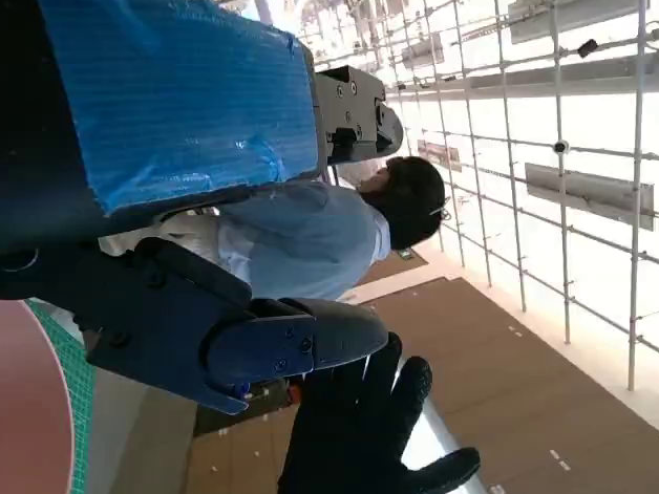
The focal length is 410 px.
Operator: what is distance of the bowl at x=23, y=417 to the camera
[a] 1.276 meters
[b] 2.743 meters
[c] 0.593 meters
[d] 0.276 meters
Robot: [d]
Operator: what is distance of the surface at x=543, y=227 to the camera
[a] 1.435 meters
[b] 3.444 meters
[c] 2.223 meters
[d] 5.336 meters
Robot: [b]
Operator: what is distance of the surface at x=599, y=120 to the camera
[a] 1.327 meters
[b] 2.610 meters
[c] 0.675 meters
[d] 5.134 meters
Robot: [b]
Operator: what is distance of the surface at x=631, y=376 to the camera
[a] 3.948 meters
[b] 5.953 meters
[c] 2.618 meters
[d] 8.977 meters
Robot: [c]
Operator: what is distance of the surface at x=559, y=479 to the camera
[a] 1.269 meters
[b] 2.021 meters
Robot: [b]
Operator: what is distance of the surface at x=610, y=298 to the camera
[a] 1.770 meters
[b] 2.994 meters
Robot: [b]
